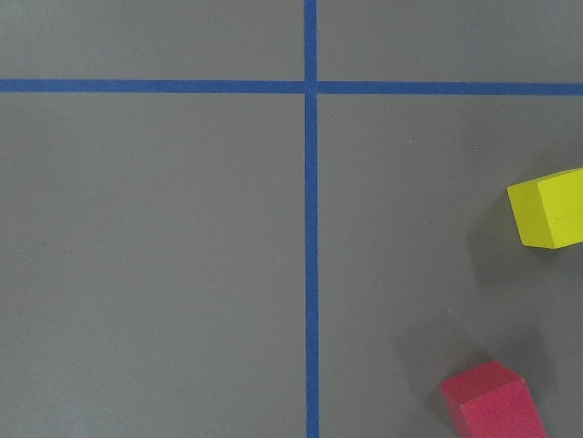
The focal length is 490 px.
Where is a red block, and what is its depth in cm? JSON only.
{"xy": [489, 402], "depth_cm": 34.1}
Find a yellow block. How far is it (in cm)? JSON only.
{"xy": [564, 208], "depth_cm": 34.3}
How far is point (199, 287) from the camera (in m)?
0.383
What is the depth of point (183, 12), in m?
0.383
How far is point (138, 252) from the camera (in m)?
0.381
